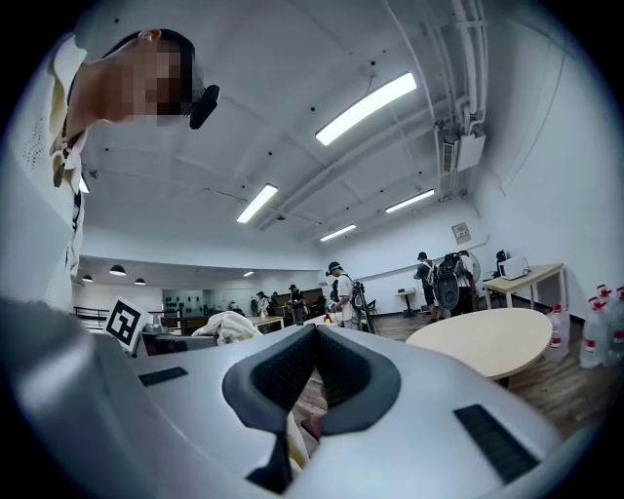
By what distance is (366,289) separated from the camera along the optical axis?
5618mm

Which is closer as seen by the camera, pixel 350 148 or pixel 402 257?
pixel 350 148

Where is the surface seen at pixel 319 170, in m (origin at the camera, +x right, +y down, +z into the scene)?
(0.139, -1.920, 3.124)

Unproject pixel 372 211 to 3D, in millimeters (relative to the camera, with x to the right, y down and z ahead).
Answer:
(2112, -1468, 4844)

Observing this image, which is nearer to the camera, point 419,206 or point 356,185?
point 356,185

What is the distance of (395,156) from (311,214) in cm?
297.5

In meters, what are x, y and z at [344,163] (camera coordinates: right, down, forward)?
(0.686, -1.955, 2.861)

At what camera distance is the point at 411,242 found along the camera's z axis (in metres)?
4.64

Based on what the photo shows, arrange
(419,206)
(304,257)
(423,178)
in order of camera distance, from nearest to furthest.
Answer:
(423,178) < (419,206) < (304,257)

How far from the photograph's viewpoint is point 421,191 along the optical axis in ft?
12.51

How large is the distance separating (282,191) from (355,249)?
12.495 feet

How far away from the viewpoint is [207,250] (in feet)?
11.10

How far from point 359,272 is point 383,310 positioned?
178.8 centimetres

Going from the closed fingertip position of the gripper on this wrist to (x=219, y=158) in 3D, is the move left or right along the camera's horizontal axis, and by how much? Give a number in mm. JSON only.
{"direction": "left", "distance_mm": 1916}

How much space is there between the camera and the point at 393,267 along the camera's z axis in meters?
5.00

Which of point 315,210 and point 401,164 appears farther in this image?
point 315,210

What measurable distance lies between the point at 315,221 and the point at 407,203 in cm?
299.9

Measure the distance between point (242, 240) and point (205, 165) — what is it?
237.8 centimetres

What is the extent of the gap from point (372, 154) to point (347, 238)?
4.03m

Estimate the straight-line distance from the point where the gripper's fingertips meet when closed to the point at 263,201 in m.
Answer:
2.77

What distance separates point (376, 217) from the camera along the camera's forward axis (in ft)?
16.85

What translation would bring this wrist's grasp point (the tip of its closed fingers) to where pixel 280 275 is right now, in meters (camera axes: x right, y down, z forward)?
(-1.529, 1.019, 6.523)

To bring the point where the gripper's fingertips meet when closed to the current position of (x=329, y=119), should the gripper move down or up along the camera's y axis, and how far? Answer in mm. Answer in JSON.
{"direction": "up", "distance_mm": 2399}

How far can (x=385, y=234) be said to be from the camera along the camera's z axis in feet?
17.31

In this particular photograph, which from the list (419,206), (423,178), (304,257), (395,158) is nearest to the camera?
(395,158)

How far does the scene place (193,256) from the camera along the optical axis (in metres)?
3.08

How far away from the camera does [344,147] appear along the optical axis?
258.2 centimetres
